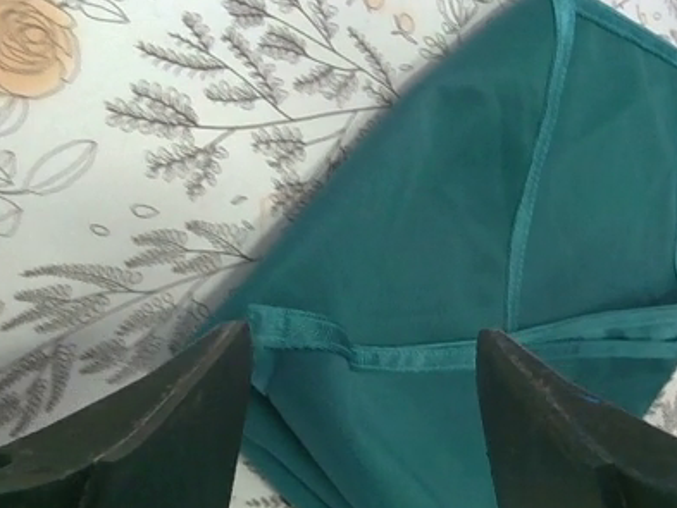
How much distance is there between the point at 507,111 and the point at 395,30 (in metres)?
0.054

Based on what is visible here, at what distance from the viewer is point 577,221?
314 millimetres

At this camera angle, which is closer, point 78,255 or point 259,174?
point 78,255

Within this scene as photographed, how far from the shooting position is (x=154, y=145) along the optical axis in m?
0.185

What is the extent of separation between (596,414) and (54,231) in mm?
134

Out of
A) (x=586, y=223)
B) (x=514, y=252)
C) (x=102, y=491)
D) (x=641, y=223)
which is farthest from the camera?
(x=641, y=223)

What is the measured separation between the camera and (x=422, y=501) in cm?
24.2

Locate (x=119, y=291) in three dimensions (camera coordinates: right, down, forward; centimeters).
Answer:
(-5.7, 1.0, 18.0)

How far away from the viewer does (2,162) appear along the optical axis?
0.532 ft

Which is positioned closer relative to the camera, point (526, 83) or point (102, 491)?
point (102, 491)

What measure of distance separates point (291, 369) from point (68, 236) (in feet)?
0.241

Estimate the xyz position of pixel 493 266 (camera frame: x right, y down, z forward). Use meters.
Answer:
(0.063, 0.005, 0.274)

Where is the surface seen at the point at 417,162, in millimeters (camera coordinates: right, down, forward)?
(28, -33, 241)

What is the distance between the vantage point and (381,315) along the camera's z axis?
235 millimetres

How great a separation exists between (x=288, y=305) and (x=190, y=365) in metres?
0.088

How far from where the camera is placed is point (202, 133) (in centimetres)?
19.4

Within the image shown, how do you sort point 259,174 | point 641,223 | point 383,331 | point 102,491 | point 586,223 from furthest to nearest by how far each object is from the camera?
point 641,223 > point 586,223 > point 383,331 > point 259,174 > point 102,491

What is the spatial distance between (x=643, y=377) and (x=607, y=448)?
31.0cm

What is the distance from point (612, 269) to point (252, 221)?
8.28 inches

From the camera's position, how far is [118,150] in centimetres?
17.9

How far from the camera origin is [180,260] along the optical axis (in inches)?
7.52

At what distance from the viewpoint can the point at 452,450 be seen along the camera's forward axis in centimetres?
26.1
